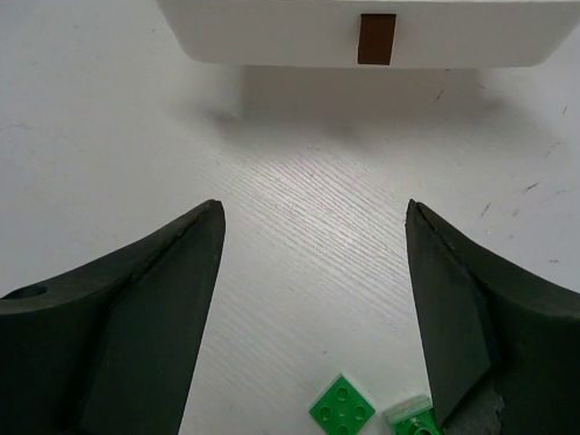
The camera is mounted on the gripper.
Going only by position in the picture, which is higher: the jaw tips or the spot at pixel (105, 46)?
the spot at pixel (105, 46)
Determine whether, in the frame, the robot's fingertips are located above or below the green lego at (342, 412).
above
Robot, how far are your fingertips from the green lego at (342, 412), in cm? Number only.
20.8
